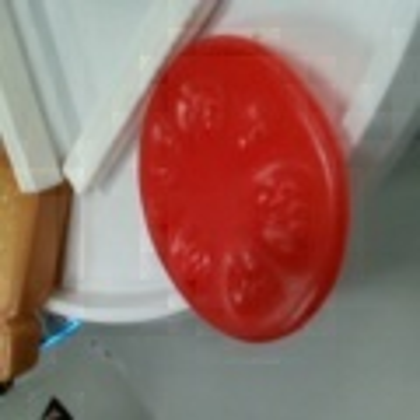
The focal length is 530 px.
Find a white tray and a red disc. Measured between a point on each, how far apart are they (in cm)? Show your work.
White tray: pixel (75, 47), depth ≈ 15.2 cm
Red disc: pixel (243, 173), depth ≈ 11.5 cm
Gap across the image ≈ 6.1 cm
Depth gap = 15.2 − 11.5 = 3.7 cm
Distance = √(gap across the image² + depth gap²) = √(6.1² + 3.7²) = 7.1 cm
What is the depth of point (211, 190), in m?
0.123
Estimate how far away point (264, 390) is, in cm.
26.9
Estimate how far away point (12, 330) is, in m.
0.184
